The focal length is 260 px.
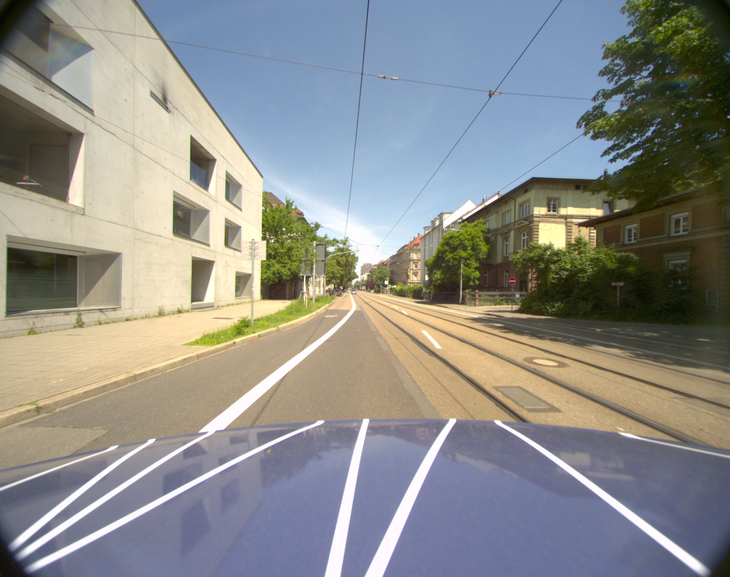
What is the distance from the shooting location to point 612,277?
1510 cm

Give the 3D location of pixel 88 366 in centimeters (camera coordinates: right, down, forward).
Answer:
(-574, 154, 530)

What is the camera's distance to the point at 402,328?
10.6m

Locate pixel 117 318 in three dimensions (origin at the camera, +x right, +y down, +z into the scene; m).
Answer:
(-9.52, 1.04, 9.81)

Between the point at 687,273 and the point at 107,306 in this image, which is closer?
the point at 107,306

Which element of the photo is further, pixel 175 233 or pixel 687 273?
pixel 687 273

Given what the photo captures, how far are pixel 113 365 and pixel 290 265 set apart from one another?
75.5 ft

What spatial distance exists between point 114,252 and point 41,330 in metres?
3.38

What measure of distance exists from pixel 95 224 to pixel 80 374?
6.94 metres

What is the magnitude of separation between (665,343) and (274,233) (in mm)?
32784

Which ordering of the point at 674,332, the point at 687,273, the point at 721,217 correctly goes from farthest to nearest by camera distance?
the point at 687,273 → the point at 721,217 → the point at 674,332

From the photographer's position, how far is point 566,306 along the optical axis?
16.0m

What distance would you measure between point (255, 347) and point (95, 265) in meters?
7.11

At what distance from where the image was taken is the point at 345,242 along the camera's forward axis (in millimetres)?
48539

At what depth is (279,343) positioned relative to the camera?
27.2 feet

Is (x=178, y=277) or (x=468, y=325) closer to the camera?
(x=468, y=325)

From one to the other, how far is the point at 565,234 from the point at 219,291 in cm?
3250

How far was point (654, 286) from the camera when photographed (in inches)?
537

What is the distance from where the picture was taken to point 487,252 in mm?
30744

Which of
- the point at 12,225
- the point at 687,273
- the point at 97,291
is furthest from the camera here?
the point at 687,273

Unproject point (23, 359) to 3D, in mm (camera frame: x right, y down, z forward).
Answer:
(-7371, 1471, 5516)

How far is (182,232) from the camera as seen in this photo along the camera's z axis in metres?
16.0

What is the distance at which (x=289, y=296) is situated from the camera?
29.8 meters
